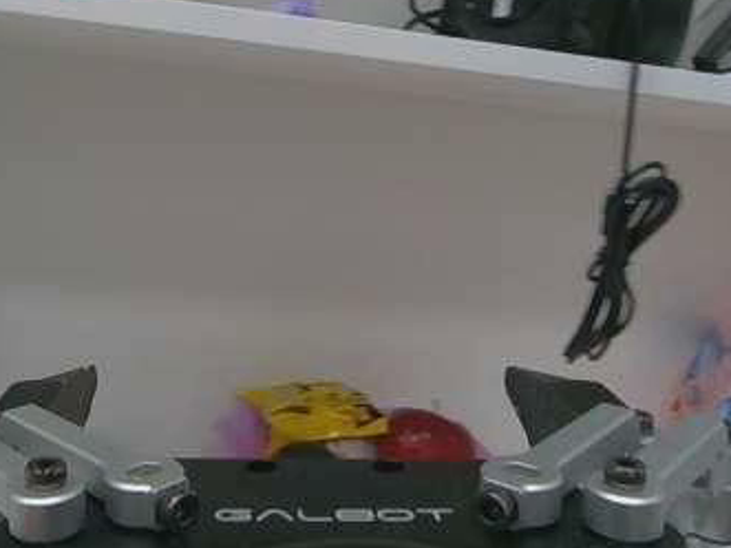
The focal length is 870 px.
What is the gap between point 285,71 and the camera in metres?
0.61

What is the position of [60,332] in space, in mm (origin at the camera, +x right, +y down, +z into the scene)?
(-246, 48, 683)

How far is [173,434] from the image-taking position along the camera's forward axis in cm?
72.6

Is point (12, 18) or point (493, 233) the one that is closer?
point (12, 18)

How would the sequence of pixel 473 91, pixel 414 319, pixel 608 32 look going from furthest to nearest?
pixel 414 319 > pixel 473 91 > pixel 608 32

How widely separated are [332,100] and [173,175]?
0.15m

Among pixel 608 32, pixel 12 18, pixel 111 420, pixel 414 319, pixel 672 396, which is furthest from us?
pixel 672 396

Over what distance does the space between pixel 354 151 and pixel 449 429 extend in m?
0.24

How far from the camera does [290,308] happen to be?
0.74 meters

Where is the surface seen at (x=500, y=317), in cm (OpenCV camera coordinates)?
(11.8, 3.7, 80.4)

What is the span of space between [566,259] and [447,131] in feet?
0.55

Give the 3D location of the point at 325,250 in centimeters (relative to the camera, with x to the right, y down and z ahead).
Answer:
(-3.5, -2.0, 74.1)

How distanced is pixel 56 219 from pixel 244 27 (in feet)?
0.96

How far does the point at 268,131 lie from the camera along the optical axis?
70.7 centimetres

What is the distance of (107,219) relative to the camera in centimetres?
67.9

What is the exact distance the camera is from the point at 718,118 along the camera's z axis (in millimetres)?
667

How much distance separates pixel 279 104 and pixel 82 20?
289mm

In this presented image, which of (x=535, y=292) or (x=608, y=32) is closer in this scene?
(x=608, y=32)

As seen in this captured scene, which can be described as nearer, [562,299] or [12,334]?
[12,334]

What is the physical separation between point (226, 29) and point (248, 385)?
1.199 ft

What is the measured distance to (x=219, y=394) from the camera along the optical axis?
2.406 ft

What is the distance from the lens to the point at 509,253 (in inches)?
31.32

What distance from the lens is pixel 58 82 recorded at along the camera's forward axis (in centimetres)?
64.7
